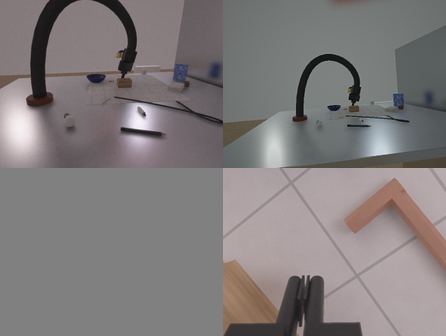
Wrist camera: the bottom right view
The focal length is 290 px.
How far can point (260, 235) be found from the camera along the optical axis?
0.470 ft

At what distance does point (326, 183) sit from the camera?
0.13 metres

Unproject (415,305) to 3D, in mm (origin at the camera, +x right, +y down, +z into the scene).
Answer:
(37, 24, 135)

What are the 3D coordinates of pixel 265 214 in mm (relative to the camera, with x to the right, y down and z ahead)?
(-34, -19, 141)

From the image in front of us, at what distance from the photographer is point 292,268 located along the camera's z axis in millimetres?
143

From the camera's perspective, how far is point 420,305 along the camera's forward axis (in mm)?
134

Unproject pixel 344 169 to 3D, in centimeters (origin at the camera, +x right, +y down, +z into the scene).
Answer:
(0.5, -3.7, 13.0)

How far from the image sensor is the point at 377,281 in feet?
0.45

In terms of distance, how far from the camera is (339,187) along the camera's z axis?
0.434 feet

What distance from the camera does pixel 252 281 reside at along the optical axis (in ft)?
0.48

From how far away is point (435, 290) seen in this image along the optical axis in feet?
0.43

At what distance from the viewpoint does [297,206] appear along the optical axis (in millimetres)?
137

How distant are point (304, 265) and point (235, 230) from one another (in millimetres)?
39
